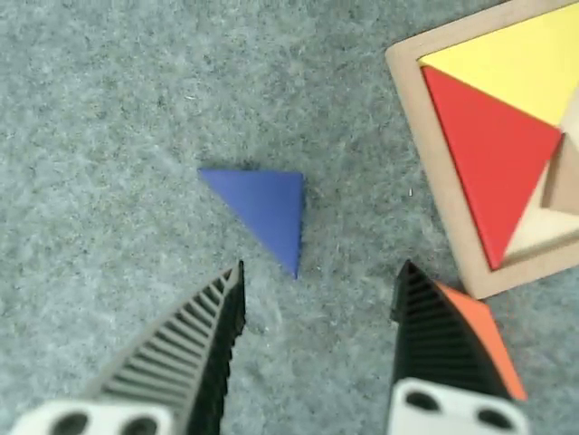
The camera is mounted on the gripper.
Which is the closer of the two, the blue triangle @ (x=261, y=207) or point (x=183, y=418)?
Answer:
Point (x=183, y=418).
Next, the distance between the blue triangle @ (x=261, y=207) and point (x=567, y=47). Use cm.
Answer:
Around 15.5 cm.
Please tell me the depth of point (x=533, y=335) as seen from the camera. Use cm.
Answer:
Around 19.3 cm.
Distance from camera to point (x=318, y=376): does it exceed 9 cm? Answer yes or no.
Answer:
Yes.
Say the depth of point (x=460, y=139). Use cm.
Answer:
Around 18.4 cm.
